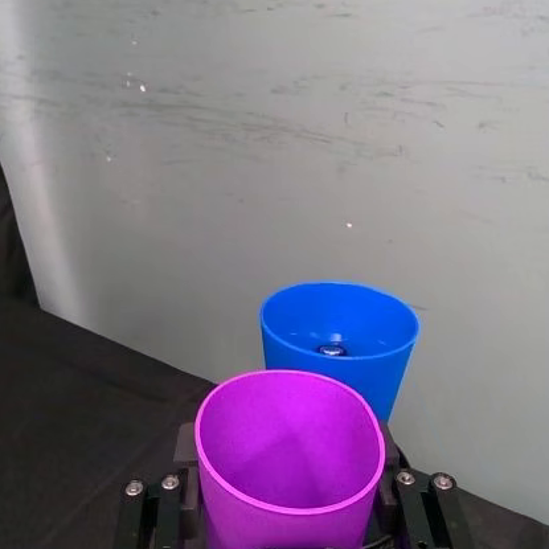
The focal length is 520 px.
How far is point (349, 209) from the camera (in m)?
0.640
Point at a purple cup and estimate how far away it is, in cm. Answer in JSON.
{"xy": [289, 439], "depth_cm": 15.3}
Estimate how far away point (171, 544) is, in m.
0.117
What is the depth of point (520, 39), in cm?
47.7
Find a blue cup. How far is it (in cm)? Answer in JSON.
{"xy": [344, 331], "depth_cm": 23.7}
